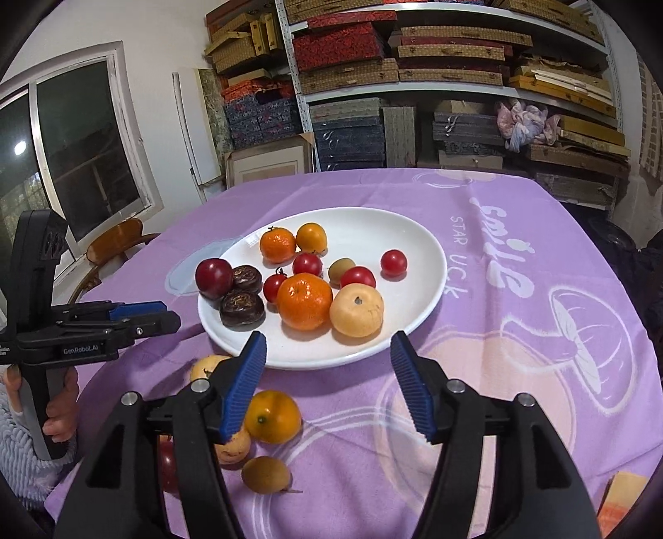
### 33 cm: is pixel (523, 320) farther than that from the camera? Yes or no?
No.

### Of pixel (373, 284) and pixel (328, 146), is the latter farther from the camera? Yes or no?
Yes.

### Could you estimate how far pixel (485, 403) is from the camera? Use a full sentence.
Measured from the camera, pixel (485, 403) is 6.7 cm away.

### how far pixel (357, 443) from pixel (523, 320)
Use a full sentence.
The segment joining pixel (357, 443) and pixel (523, 320) has a length of 18.0 cm.

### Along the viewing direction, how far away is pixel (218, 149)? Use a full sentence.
The depth of pixel (218, 149) is 146.8 cm.

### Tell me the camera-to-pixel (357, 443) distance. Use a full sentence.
Pixel (357, 443) is at a depth of 13.8 cm.

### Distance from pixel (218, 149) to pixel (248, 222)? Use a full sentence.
distance from pixel (248, 222) to pixel (218, 149) is roughly 136.3 cm

